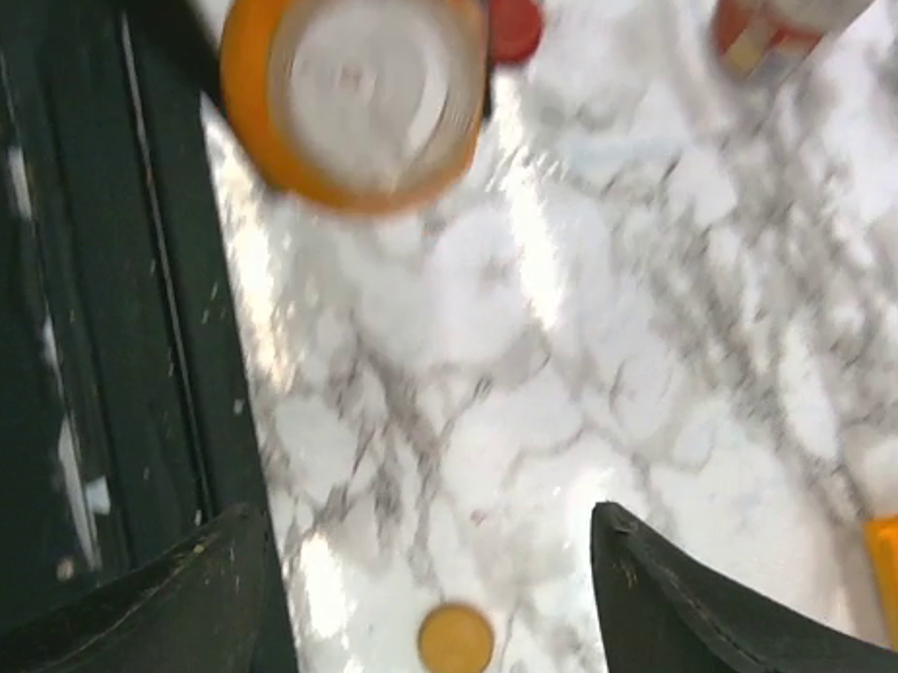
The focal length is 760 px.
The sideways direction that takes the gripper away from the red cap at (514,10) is left.
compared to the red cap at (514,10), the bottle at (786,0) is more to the right in this shot.
